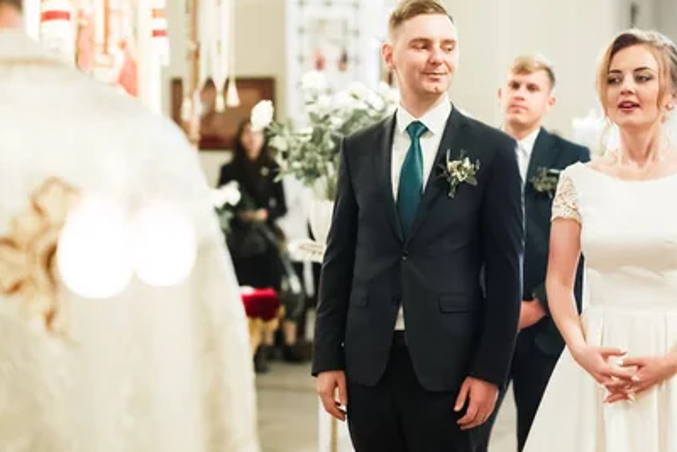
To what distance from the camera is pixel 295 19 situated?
9.27m

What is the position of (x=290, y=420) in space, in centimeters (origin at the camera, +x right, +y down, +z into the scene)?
(-29, 116, 758)

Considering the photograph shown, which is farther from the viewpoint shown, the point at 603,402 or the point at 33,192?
the point at 603,402

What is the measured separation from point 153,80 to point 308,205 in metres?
0.76

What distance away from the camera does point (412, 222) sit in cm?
310

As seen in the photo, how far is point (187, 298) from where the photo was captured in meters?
1.71

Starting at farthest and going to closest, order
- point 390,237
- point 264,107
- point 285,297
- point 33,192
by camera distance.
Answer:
point 285,297
point 264,107
point 390,237
point 33,192

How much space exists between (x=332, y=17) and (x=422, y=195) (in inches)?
245

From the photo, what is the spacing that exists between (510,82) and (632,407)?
149 cm

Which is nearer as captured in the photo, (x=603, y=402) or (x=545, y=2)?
(x=603, y=402)

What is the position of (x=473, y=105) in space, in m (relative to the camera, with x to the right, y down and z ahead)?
(1.08, -0.96, 10.14)

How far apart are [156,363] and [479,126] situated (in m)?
1.64

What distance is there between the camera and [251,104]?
1113 cm

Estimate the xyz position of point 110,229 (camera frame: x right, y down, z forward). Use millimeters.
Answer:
(-294, 5, 1654)

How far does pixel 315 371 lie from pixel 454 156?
0.66 m

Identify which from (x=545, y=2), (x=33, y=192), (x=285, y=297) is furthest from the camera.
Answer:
(x=545, y=2)

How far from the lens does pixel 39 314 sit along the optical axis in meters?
1.63

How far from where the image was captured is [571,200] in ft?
10.9

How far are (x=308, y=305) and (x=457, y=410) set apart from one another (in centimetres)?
697

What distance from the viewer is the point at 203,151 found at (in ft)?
37.6

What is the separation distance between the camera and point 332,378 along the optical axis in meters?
3.22

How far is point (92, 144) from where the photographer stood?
1.64 metres

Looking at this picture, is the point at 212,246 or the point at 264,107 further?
the point at 264,107
